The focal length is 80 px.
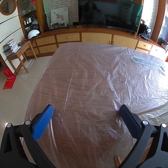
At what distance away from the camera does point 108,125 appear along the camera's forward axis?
0.09 metres

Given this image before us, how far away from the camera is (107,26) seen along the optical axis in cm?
119.8

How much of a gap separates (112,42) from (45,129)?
1.58 metres

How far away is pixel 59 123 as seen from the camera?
0.301ft

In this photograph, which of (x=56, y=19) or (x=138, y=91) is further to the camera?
(x=56, y=19)

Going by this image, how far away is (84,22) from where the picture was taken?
1.15 m

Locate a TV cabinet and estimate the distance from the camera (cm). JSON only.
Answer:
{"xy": [94, 37], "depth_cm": 123.0}

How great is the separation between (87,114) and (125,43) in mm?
1646

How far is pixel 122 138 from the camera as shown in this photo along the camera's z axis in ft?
0.25

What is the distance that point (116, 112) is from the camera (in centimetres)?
9.9

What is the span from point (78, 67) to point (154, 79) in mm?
180

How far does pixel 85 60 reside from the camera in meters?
0.16

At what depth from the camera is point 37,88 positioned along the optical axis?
0.12 meters

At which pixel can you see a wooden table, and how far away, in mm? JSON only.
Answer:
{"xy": [87, 80], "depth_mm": 132}

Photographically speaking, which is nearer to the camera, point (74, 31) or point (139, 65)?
point (139, 65)

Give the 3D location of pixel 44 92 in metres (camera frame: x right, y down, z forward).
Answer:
(-0.065, 0.014, 0.119)

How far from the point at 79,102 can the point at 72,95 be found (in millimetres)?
14

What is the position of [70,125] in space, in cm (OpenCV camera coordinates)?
(-1.8, 5.2, 9.1)

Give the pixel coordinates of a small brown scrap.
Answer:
(117, 160)

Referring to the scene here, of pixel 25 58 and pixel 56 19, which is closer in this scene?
pixel 56 19
